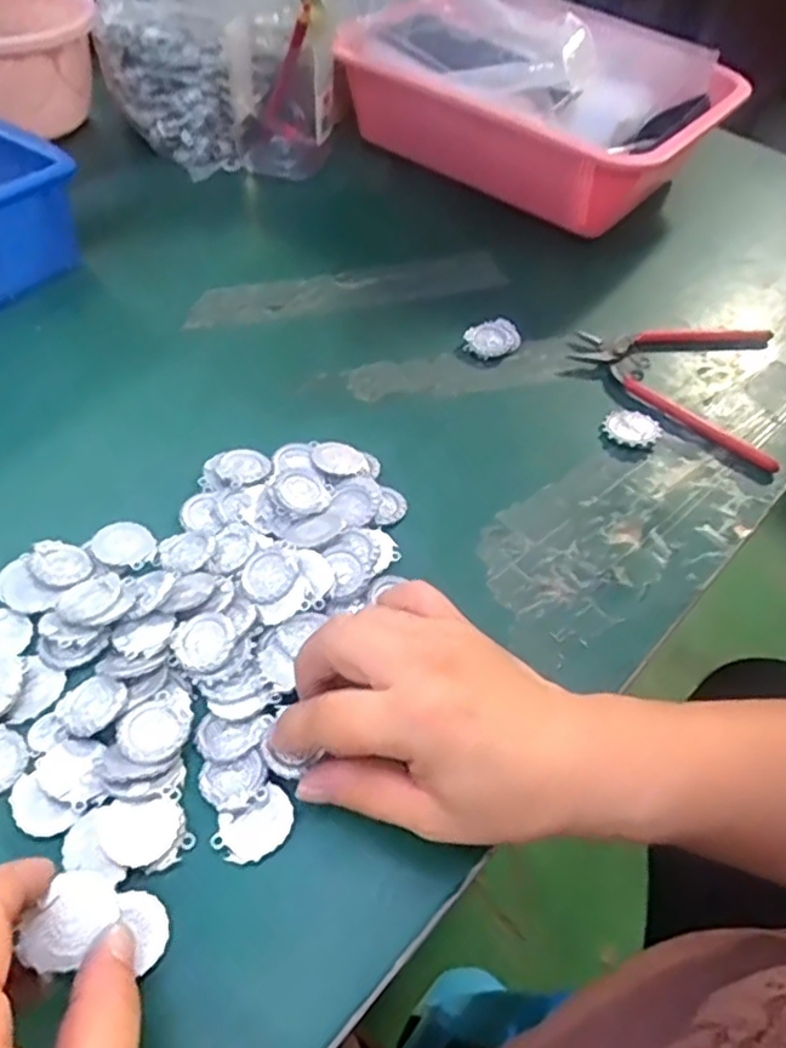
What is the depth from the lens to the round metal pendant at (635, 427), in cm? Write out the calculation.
Edges: (602, 422), (660, 437)
True span across the view ~ 3.7 cm
Span in the image = sqrt((660 - 602)**2 + (437 - 422)**2) = 60 px
Focal length ~ 750 px
Distance = focal length * true span / span in the image = 750 * 3.7 / 60 = 46.2 cm
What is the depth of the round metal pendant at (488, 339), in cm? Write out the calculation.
Edges: (462, 340), (521, 340)
True span across the view ~ 4.0 cm
Span in the image = 521 - 462 = 59 px
Distance = focal length * true span / span in the image = 750 * 4.0 / 59 = 50.8 cm
